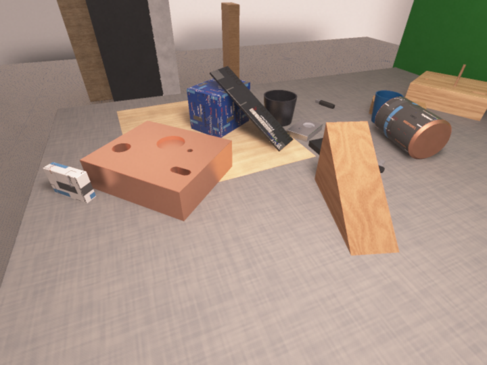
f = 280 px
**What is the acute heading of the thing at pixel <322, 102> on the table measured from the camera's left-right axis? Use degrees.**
48

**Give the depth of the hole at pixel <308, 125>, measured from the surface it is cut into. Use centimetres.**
0.4

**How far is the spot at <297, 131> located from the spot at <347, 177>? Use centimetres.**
21.0

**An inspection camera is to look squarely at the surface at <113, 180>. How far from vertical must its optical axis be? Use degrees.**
90

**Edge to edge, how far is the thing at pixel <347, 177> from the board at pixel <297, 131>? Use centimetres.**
11.6

